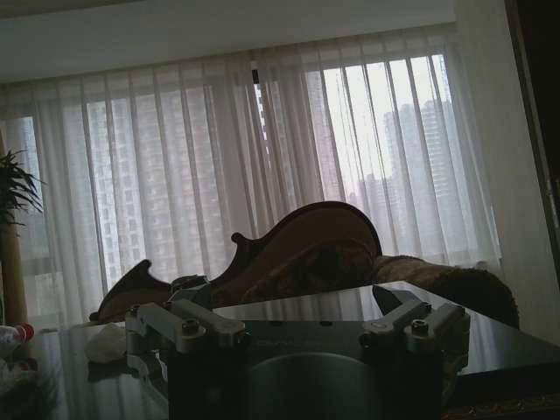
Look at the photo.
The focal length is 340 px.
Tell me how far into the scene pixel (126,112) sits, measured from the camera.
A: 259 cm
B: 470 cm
A
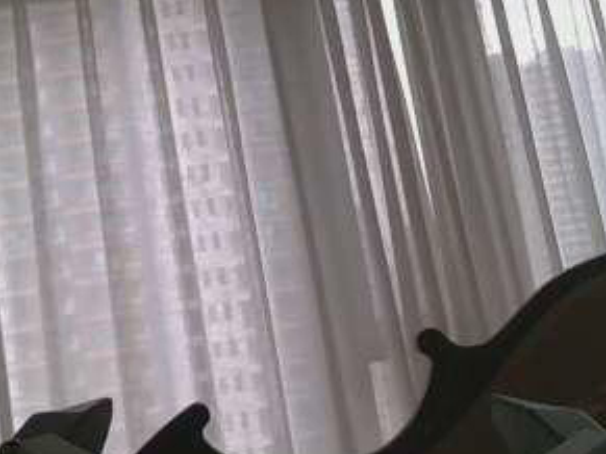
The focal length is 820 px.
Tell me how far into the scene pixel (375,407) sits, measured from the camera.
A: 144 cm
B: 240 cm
B
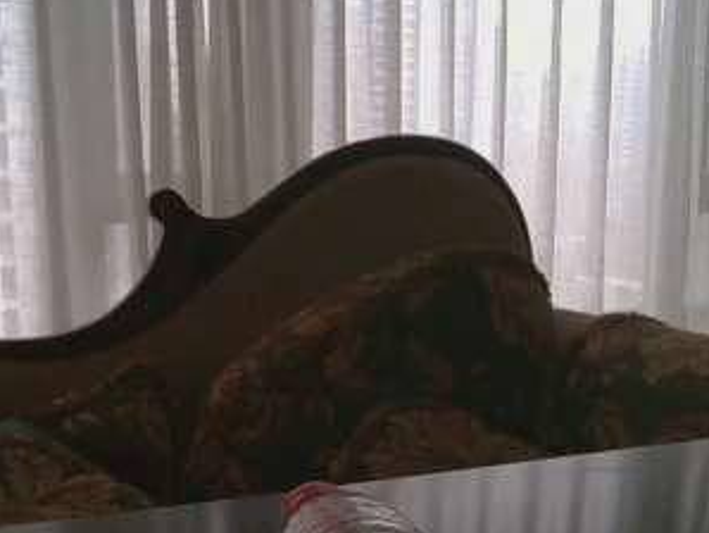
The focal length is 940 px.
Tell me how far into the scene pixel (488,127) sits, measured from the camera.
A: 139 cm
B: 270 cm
B
